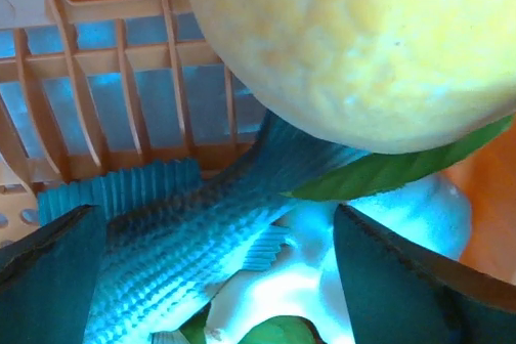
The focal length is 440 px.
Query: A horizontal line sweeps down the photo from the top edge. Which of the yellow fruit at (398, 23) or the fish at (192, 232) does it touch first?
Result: the yellow fruit
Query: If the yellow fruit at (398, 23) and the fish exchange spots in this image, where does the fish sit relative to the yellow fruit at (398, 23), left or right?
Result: right
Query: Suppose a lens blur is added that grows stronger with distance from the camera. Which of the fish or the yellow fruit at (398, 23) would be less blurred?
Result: the yellow fruit
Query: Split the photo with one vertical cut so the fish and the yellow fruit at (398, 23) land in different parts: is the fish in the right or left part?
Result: left
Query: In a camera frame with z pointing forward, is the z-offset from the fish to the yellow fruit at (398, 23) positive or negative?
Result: negative
